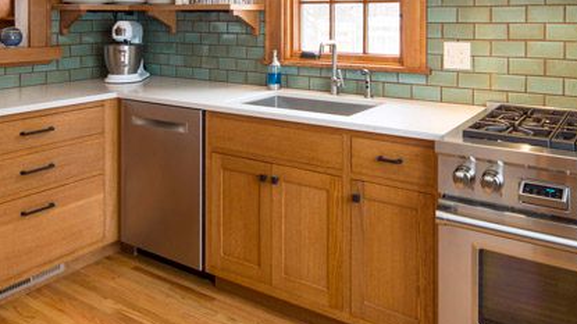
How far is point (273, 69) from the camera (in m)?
3.152
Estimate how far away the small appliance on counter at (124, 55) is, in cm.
335.0
